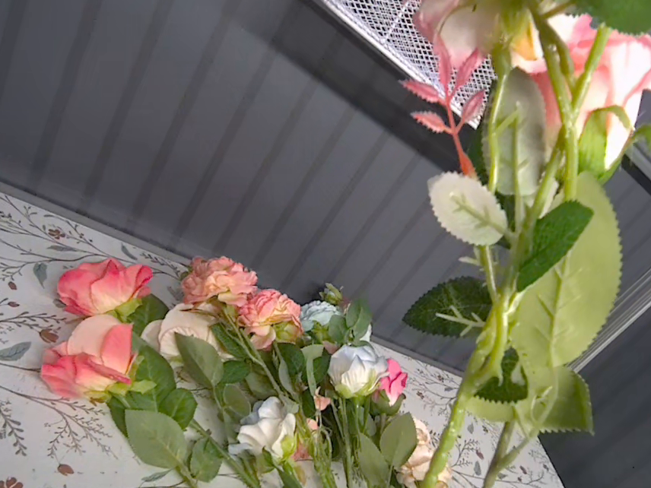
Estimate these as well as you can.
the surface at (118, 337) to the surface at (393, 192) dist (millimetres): 417
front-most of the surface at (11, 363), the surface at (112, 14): surface at (11, 363)
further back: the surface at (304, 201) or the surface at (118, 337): surface at (304, 201)
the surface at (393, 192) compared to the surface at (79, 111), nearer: surface at (79, 111)
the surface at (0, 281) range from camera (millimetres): 511
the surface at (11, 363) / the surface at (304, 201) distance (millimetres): 393
